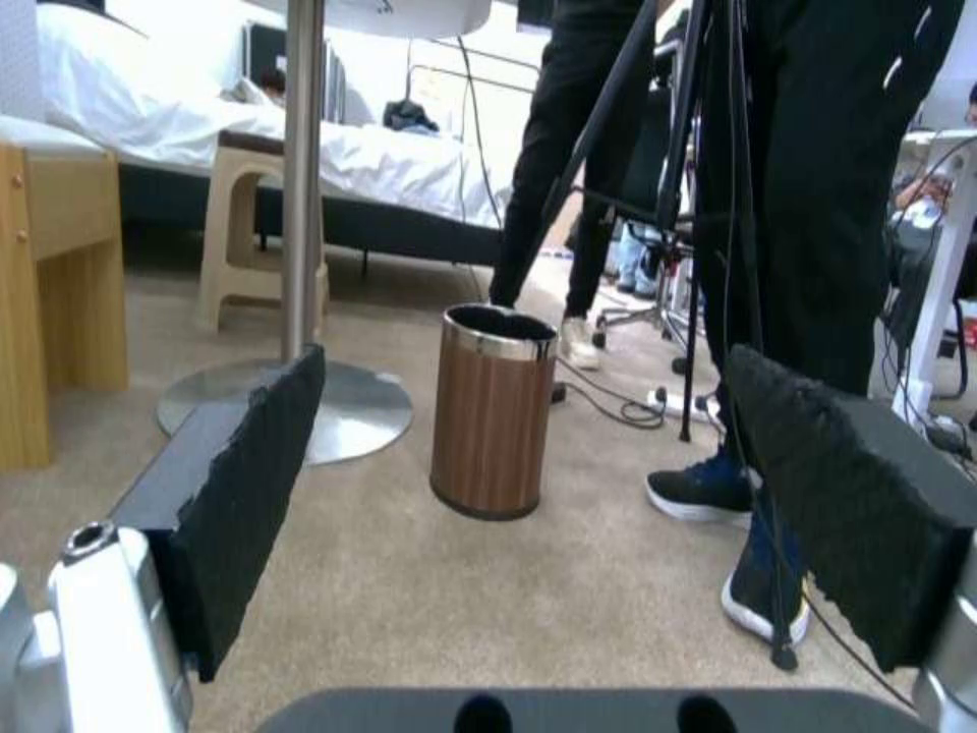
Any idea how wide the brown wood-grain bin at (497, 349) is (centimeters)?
21.6 cm.

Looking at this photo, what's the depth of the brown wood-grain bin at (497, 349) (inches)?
34.8 in.

